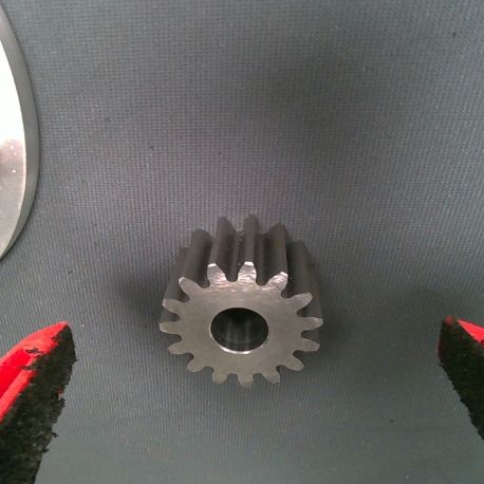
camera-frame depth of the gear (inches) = 4.2
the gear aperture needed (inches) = 1.7
